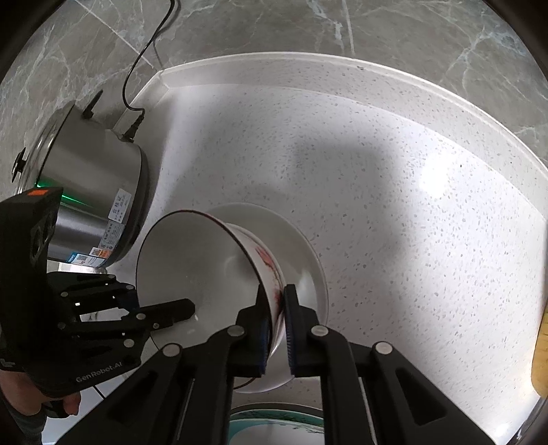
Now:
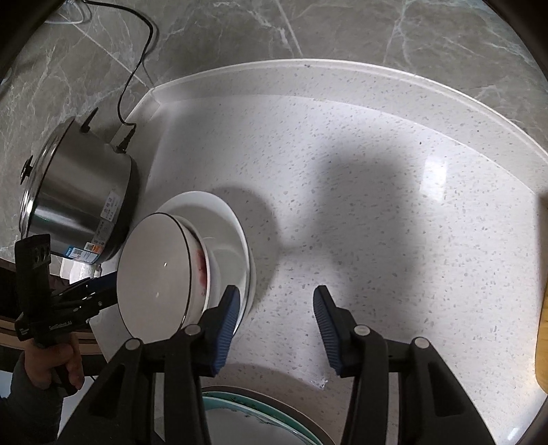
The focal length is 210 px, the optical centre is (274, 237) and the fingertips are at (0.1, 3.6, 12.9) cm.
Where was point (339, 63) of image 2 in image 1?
[395, 73]
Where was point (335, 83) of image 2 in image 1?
[386, 91]
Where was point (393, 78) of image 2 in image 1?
[448, 101]
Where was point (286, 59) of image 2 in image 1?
[335, 56]
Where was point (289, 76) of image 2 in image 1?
[335, 74]
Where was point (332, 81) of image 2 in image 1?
[382, 89]
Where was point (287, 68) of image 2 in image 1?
[335, 66]
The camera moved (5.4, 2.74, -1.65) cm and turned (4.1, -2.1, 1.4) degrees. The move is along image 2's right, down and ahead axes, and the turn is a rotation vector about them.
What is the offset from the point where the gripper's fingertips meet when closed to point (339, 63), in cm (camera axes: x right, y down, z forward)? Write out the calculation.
Match in image 1: (395, 73)
Lens distortion: too large to triangulate
Depth: about 16.2 cm
Right of the camera: about 7.1 cm
Down from the camera: about -18.9 cm
From the fingertips = (right, down, depth) - fingertips = (7.1, -18.9, 16.2) - (0.1, 3.6, 12.9) = (7.0, -22.5, 3.3) cm
If I closed now, would that point be between the fingertips? no
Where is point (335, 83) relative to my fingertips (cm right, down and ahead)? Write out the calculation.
Match in image 1: (386, 91)
Lens distortion: too large to triangulate
Depth: about 18.7 cm
Right of the camera: about 7.0 cm
Down from the camera: about -17.8 cm
From the fingertips = (right, down, depth) - fingertips = (7.0, -17.8, 18.7) - (0.1, 3.6, 12.9) = (6.9, -21.4, 5.8) cm
If I closed now, would that point be between the fingertips? no
